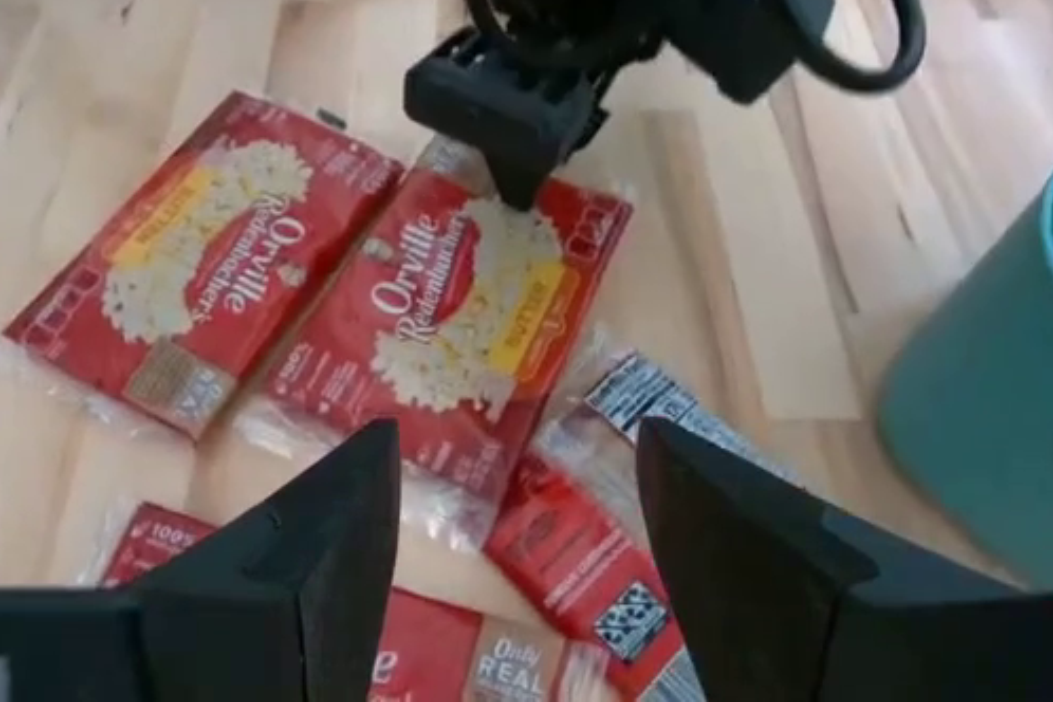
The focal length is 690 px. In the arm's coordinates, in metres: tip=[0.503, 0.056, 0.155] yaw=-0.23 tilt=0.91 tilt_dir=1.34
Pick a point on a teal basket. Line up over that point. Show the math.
Teal basket: at (996, 388)
Going straight down, the gripper lands at: (486, 609)
Error right in the image ≈ 0.153 m
Error up in the image ≈ 0.051 m
Image right, in the arm's axes = (cos(yaw), sin(yaw)) = (cos(-0.23), sin(-0.23)) = (0.974, -0.228)
Image up, in the arm's axes = (-sin(yaw), cos(yaw)) = (0.228, 0.974)
Move = error right · image right + error up · image up = 0.153 · (0.974, -0.228) + 0.051 · (0.228, 0.974) = (0.161, 0.015) m
Target = tip + move = (0.503, 0.056) + (0.161, 0.015) = (0.664, 0.071) m
Distance to move = √(0.161² + 0.015²) = 0.162 m
Lined up before moving (within 0.02 m)? 0.162 ≥ 0.02, so no
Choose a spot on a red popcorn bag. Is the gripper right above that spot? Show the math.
Red popcorn bag: at (159, 313)
Going straight down, the gripper lands at: (486, 609)
Error right in the image ≈ -0.135 m
Error up in the image ≈ 0.111 m
Image right, in the arm's axes = (cos(yaw), sin(yaw)) = (cos(-0.23), sin(-0.23)) = (0.974, -0.228)
Image up, in the arm's axes = (-sin(yaw), cos(yaw)) = (0.228, 0.974)
Move = error right · image right + error up · image up = -0.135 · (0.974, -0.228) + 0.111 · (0.228, 0.974) = (-0.106, 0.139) m
Target = tip + move = (0.503, 0.056) + (-0.106, 0.139) = (0.397, 0.195) m
Distance to move = √((-0.106)² + 0.139²) = 0.175 m
Lined up (within 0.02 m)? 0.175 ≥ 0.02, so no
